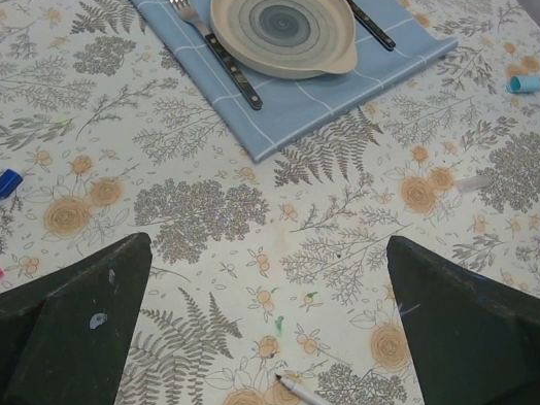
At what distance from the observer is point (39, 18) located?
463mm

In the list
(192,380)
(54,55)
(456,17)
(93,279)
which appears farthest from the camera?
(456,17)

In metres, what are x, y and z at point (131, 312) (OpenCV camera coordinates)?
(-0.045, 0.036, 0.133)

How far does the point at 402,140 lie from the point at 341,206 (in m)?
0.125

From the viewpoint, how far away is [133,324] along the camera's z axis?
13.4 cm

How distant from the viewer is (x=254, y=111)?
0.456 metres

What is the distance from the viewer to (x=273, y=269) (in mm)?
389

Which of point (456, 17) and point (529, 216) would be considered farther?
point (456, 17)

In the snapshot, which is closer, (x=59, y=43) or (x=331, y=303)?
(x=331, y=303)

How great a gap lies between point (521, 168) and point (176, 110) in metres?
0.425

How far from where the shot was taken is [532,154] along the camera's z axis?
511 mm

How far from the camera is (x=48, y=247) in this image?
0.361 metres

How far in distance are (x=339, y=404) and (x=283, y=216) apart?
7.02 inches

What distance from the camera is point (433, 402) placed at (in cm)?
10.9

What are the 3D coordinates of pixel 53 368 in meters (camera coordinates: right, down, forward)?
(-0.046, 0.035, 0.086)

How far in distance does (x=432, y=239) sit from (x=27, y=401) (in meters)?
0.419

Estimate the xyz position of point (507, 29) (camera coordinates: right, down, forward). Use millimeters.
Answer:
(366, -266, 609)

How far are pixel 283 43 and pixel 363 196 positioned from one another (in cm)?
21.4

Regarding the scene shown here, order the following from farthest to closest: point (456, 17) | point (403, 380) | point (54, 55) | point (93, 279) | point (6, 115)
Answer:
point (456, 17) → point (54, 55) → point (6, 115) → point (403, 380) → point (93, 279)

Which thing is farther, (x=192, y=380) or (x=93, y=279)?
(x=192, y=380)

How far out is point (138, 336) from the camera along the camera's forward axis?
0.344 meters

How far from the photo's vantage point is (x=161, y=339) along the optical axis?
346 mm

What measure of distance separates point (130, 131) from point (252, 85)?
149 mm
